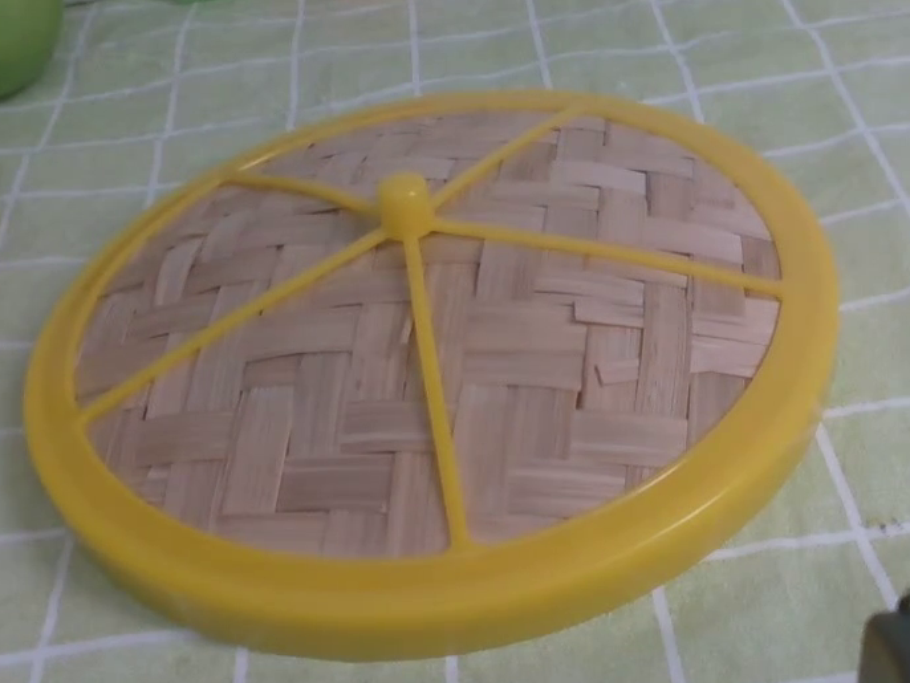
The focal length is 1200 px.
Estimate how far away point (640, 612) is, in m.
0.268
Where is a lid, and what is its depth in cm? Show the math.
Location: (433, 328)
Edges: (71, 380), (831, 280)
Size in the image = sqrt((831 - 71)^2 + (380 - 280)^2) = 767 px
Physical size: about 20.3 cm
Depth = focal length * physical size / size in the image = 1200 * 20.3 / 767 = 31.8 cm
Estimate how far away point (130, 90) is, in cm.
49.2
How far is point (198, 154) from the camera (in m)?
0.446
